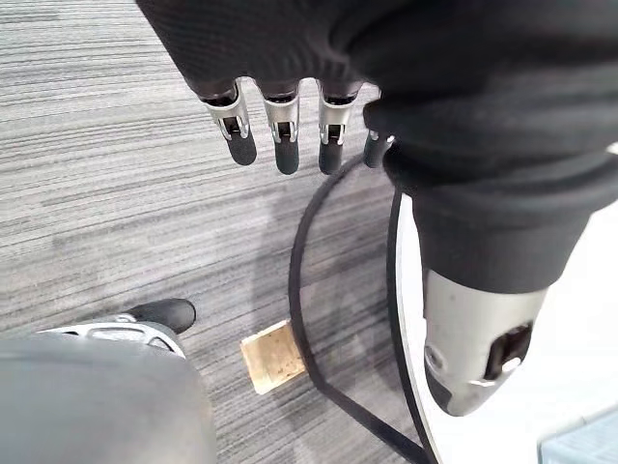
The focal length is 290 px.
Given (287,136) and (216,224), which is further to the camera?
(216,224)

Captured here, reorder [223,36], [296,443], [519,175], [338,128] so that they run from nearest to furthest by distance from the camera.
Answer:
[519,175] → [223,36] → [338,128] → [296,443]

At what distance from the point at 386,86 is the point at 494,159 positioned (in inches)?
1.05

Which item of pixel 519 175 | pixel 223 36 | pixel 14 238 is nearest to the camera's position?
pixel 519 175

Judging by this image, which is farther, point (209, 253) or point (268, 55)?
point (209, 253)

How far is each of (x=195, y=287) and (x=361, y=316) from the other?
362 mm

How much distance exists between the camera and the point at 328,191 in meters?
0.67

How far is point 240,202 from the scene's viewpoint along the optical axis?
59.4 cm

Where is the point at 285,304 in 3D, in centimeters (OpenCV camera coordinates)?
(-6.5, 13.1, 59.3)

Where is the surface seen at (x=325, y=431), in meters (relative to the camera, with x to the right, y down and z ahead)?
(0.018, 0.394, 0.604)

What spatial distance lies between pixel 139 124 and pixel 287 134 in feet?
1.72

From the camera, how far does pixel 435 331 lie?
80mm

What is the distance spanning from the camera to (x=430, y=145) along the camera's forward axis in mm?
57

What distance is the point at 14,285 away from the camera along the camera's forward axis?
45.5 centimetres

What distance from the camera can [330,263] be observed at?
66.0 centimetres

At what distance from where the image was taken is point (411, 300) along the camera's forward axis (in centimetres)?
31.3

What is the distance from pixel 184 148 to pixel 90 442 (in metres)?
0.54

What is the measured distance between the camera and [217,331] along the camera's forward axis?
546 mm

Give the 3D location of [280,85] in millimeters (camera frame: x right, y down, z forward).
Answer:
(-14, -58, 109)

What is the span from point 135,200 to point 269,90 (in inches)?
20.20

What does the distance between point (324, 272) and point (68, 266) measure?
46.4 centimetres

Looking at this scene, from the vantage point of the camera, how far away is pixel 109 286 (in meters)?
0.50

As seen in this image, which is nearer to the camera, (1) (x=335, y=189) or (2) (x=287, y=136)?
(2) (x=287, y=136)
